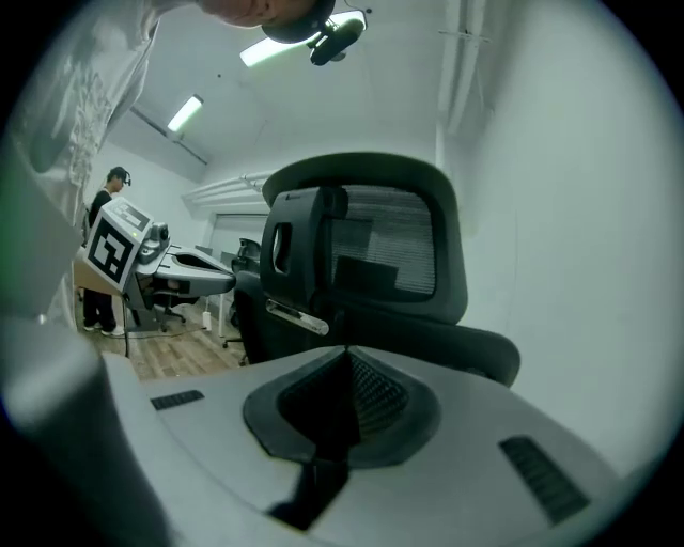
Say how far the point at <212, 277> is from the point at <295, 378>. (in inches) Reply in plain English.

I'd say 7.2 inches.

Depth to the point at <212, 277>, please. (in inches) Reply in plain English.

It's about 6.9 inches away.

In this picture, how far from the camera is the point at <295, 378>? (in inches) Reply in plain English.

Close to 2.8 inches.

